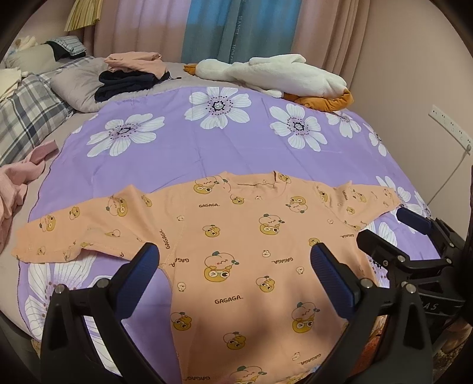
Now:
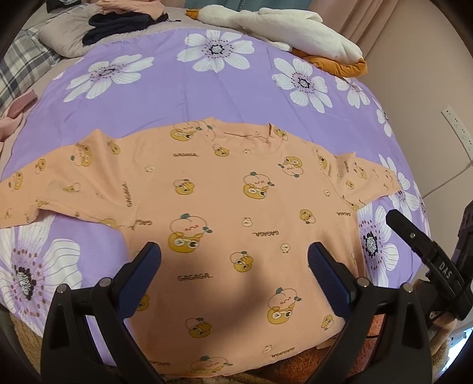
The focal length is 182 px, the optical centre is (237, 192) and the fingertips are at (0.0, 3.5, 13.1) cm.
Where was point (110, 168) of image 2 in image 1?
[146, 218]
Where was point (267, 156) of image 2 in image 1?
[275, 199]
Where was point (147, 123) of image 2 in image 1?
[171, 179]
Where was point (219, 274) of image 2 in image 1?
[248, 295]
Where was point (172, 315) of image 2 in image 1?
[212, 332]
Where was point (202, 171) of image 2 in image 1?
[224, 217]
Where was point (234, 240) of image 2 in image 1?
[257, 268]
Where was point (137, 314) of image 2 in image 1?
[180, 334]
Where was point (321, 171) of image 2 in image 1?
[323, 204]
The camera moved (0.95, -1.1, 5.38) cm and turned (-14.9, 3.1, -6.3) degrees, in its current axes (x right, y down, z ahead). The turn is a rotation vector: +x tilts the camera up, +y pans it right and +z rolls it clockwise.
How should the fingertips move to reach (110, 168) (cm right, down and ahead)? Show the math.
Same point in image 1: (146, 218)
Lens distortion: too large to triangulate
Estimated depth ~ 18.4 cm
Right of the camera ~ -15.8 cm
Down from the camera ~ -3.1 cm
From the fingertips = (right, down, depth) - fingertips = (-15.8, -3.1, 18.4) - (0.0, 3.5, 13.1) = (-15.8, -6.6, 5.3) cm
Between the fingers? no
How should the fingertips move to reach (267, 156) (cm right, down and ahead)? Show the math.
Same point in image 1: (275, 199)
Lens distortion: small
With the camera's turn undone = (275, 199) rotated by (14.9, -3.1, 6.3) degrees = (267, 155)
Shift in y = 155 - 156 = -1 px, too small to triangulate
Estimated depth ~ 27.7 cm
Right of the camera ~ 4.7 cm
Down from the camera ~ -5.7 cm
From the fingertips = (right, down, depth) - fingertips = (4.7, -5.7, 27.7) - (0.0, 3.5, 13.1) = (4.7, -9.2, 14.6) cm
Between the fingers? no
